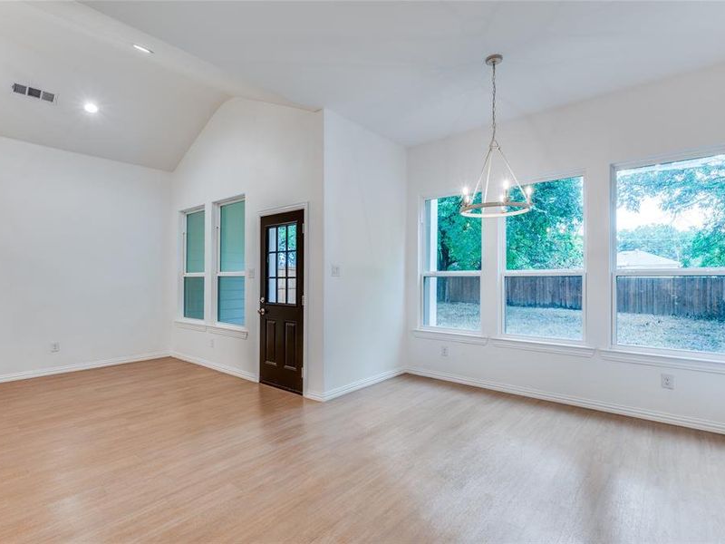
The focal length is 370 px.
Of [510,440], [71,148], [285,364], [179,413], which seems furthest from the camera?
[71,148]

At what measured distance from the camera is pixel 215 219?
5581 mm

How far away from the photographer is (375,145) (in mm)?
4713

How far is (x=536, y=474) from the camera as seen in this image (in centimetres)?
253

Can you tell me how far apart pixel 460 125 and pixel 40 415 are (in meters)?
5.42

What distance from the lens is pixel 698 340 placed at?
11.2ft

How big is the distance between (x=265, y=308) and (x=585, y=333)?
141 inches

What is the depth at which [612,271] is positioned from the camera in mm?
3760

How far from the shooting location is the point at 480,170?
4.57m

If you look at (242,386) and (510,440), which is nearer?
(510,440)

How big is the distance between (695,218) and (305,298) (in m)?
3.78

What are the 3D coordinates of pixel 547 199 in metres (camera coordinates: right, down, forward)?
(2.05, -0.80, 4.19)

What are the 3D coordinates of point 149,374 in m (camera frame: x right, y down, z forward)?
(-2.93, 1.41, 5.06)

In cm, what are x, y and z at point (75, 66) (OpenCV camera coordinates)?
(-326, -233, 416)

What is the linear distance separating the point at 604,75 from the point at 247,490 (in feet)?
14.5

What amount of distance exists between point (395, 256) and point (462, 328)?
1.27 meters

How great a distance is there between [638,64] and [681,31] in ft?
1.48

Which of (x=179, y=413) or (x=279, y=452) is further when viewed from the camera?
(x=179, y=413)

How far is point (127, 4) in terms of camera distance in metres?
2.45

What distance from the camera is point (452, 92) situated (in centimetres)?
371

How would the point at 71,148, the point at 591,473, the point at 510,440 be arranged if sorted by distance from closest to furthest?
1. the point at 591,473
2. the point at 510,440
3. the point at 71,148

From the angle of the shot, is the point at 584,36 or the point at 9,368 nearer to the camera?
the point at 584,36

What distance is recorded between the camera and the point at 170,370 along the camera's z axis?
5314 millimetres
